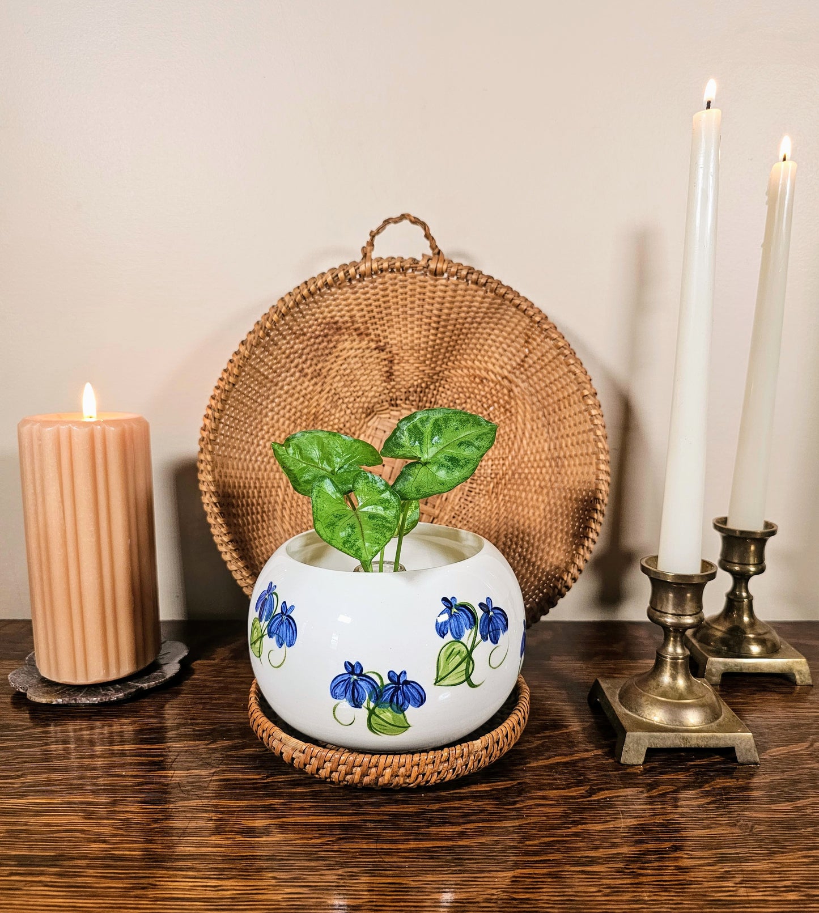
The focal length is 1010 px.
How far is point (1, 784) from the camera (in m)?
0.503
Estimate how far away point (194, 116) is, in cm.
66.4
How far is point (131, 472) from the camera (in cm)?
58.4
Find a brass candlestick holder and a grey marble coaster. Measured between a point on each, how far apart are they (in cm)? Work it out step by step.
Brass candlestick holder: at (671, 683), depth: about 54.0 cm
Grey marble coaster: at (103, 689), depth: about 58.7 cm
Difference across the image: about 31.8 cm
Depth difference = 58.7 - 54.0 = 4.7 cm
Total distance = sqrt(difference across the image^2 + depth difference^2) = sqrt(31.8^2 + 4.7^2) = 32.1 cm
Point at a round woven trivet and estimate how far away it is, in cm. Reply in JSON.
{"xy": [402, 373], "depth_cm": 64.8}
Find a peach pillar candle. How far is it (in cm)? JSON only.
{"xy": [89, 543], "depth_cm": 57.4}
